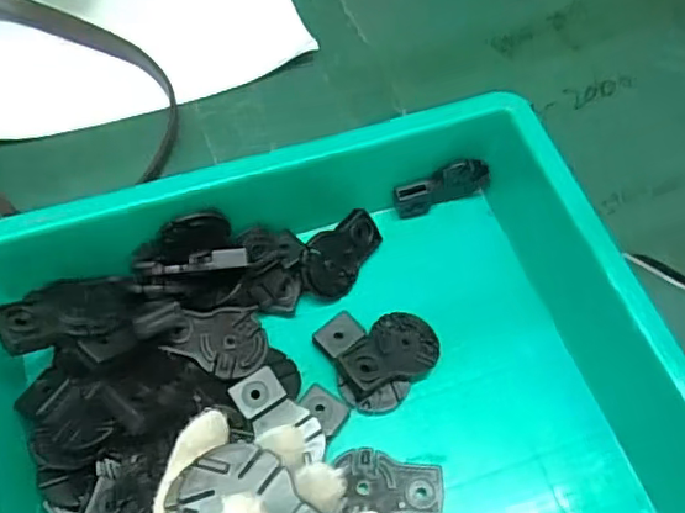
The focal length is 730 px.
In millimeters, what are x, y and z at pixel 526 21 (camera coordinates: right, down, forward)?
(145, -186, 575)

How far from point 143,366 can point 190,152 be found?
182 millimetres

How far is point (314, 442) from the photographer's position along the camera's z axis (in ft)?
1.293

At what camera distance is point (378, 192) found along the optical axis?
0.484 meters

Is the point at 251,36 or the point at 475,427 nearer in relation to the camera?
the point at 475,427

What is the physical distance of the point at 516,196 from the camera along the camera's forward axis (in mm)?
454

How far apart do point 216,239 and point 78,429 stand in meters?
0.127

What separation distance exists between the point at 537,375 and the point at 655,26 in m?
0.330

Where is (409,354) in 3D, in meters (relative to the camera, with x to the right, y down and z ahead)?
(0.039, 0.057, 0.425)

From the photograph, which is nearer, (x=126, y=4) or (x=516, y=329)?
(x=516, y=329)

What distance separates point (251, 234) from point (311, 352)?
7.9cm

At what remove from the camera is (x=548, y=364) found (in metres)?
0.441

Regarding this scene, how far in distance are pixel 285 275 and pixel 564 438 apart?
0.617 ft

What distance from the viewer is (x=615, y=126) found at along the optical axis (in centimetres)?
53.8

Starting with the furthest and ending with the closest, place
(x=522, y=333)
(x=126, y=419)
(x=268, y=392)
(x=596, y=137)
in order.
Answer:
(x=596, y=137) > (x=522, y=333) > (x=268, y=392) > (x=126, y=419)

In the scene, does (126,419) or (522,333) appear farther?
(522,333)

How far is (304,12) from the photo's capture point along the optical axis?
57.5 cm

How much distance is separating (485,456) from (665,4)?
1.376 feet

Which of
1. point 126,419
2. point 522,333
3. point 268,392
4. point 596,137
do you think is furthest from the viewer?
point 596,137

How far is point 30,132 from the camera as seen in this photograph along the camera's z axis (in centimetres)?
49.8

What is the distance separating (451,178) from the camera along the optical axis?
460mm

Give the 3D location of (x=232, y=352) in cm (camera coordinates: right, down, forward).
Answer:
(-6.2, 5.4, 40.8)

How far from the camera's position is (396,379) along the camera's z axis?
0.419 metres
